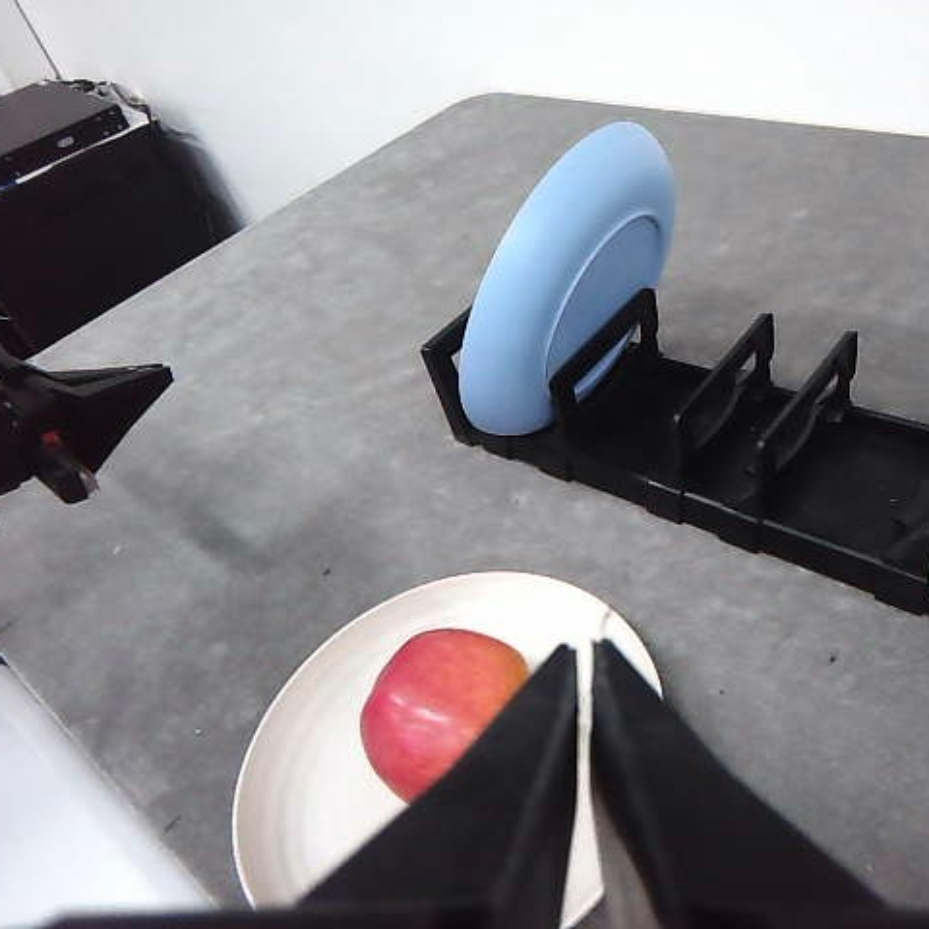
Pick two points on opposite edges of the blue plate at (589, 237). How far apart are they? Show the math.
True span ≈ 18.5 cm
Edge pixels: (462, 408), (662, 149)
Span in pixels = √((662 - 462)² + (408 - 149)²) = 327 px
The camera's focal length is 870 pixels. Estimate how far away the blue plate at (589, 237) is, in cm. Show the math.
Depth = focal length · true span / span in pixels = 870 · 18.5 / 327 = 49.2 cm
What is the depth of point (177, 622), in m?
0.53
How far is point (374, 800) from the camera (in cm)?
41.0
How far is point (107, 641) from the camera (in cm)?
52.8
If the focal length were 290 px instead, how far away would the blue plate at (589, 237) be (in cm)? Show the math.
Depth = focal length · true span / span in pixels = 290 · 18.5 / 327 = 16.4 cm
